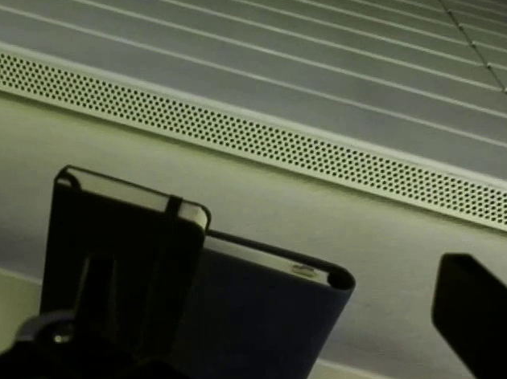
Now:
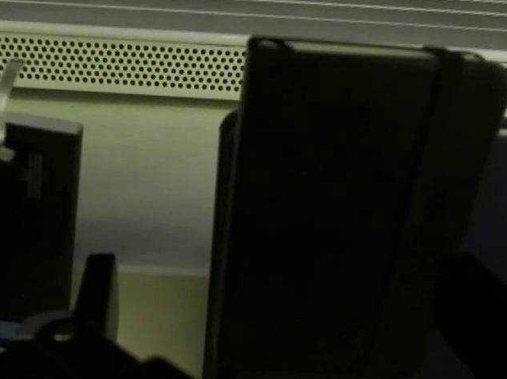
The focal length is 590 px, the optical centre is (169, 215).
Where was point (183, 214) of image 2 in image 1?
hidden
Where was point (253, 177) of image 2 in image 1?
[56, 250]
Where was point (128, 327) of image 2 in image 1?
[0, 308]
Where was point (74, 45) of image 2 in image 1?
[36, 65]
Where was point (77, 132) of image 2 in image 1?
out of view
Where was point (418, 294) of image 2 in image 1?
[157, 338]
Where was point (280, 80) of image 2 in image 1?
[71, 202]
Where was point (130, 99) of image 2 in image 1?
[76, 115]
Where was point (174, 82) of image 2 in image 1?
[110, 110]
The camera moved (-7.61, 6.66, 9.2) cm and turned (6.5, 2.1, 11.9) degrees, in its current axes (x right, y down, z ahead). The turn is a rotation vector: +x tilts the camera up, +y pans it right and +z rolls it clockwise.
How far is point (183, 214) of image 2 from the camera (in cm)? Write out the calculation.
Same point in image 1: hidden, so can't triangulate
Estimated depth ≈ 26.1 cm
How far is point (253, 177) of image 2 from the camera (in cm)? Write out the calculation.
Same point in image 1: (56, 250)
Lens distortion: small
Corrected for the turn = (56, 250) rotated by (-6.5, -2.1, -11.9) degrees = (49, 343)
Disparity in x = 49 - 253 = -204 px
Pixels from centre = 49 - 169 = -120 px
Depth = (focal length × move right - pixels from centre × move ahead) / disparity = (590 × (-7.61) - (-120) × 9.2) / (-204) = (-4489.9 - (-1104)) / (-204) = -3385.9 / (-204) = 16.6 cm
